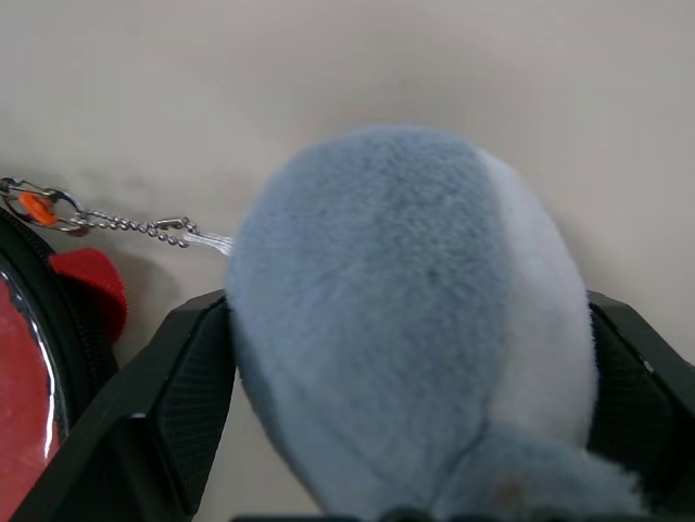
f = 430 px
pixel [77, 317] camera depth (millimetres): 114
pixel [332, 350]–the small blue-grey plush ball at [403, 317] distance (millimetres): 12
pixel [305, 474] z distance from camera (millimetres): 71
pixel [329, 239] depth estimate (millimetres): 72
